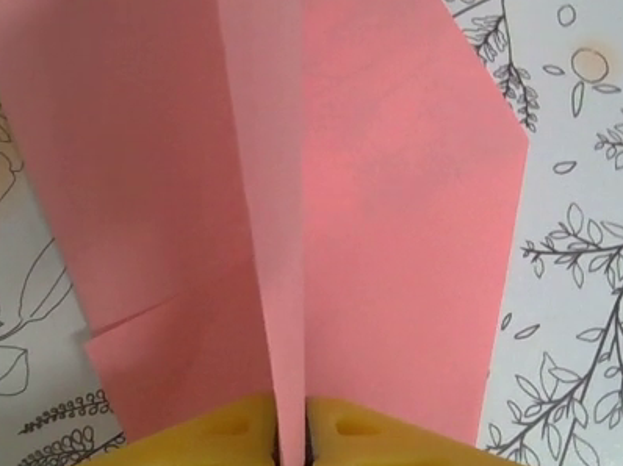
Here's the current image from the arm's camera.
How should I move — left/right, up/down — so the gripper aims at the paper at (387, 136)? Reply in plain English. To face the paper at (387, 136) head-on, the hand should translate 0.8in right and 1.1in up.
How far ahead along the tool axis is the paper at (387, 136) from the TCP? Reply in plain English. To be level with the paper at (387, 136), the gripper must still advance 2.0in.
